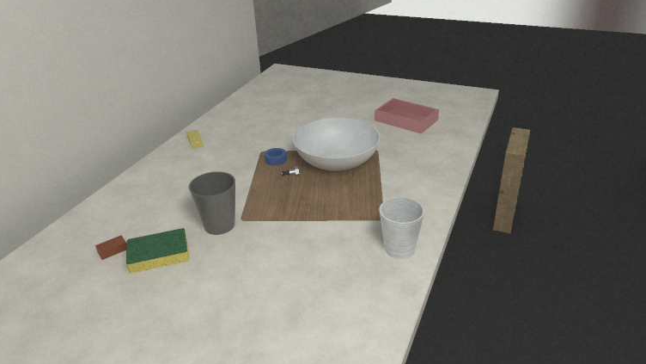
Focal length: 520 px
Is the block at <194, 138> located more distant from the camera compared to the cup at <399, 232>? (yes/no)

Yes.

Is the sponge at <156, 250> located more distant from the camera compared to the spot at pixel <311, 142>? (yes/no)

No.

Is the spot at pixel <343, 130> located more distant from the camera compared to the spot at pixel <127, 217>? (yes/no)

Yes.

